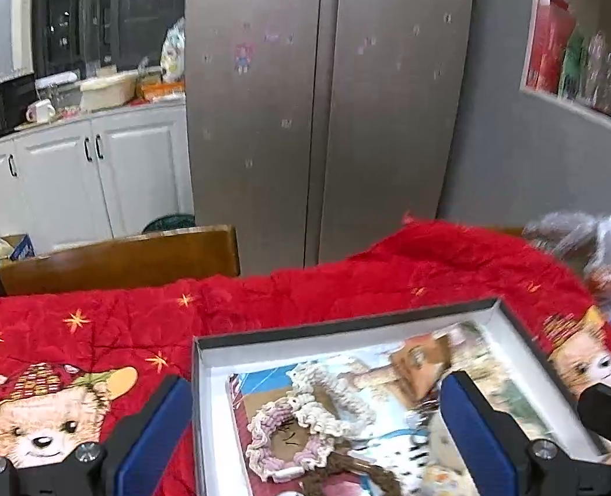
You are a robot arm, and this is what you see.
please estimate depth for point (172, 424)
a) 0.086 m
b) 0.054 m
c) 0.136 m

a)

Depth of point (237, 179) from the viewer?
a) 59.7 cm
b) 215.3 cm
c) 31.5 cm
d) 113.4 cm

d)

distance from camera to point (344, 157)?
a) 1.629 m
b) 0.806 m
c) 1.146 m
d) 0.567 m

c)

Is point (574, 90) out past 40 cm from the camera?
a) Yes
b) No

a)

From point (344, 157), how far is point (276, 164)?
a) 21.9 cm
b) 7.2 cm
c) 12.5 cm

a)

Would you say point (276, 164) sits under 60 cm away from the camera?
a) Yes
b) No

b)

